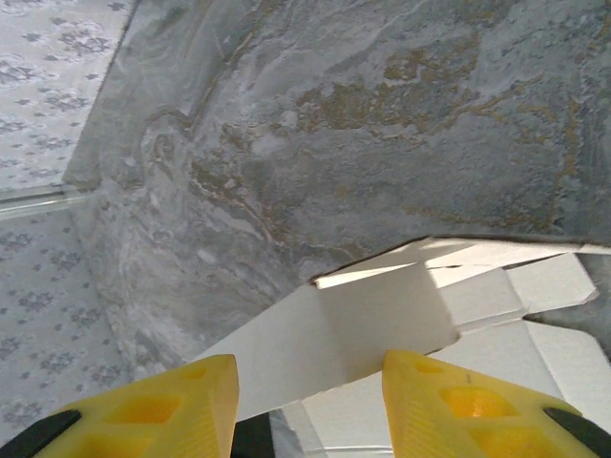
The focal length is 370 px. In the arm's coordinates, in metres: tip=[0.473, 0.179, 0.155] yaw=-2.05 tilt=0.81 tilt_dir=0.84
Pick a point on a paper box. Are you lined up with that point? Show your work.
Paper box: pixel (382, 320)
Where the gripper would land if lowered straight down: (323, 362)
Offset right in the picture ≈ 0.007 m
Offset up in the picture ≈ 0.010 m
Picture right, in the arm's axes = (cos(yaw), sin(yaw)) = (cos(-2.05), sin(-2.05)) = (-0.461, -0.887)
Picture up, in the arm's axes = (-sin(yaw), cos(yaw)) = (0.887, -0.461)
Move = offset right * picture right + offset up * picture up = 0.007 * (-0.461, -0.887) + 0.010 * (0.887, -0.461) = (0.006, -0.011) m
Target = tip + move = (0.473, 0.179) + (0.006, -0.011) = (0.479, 0.168) m
Distance to move = sqrt(0.006^2 + (-0.011)^2) = 0.013 m
Lined up (within 0.02 m)? 0.013 < 0.02, so yes
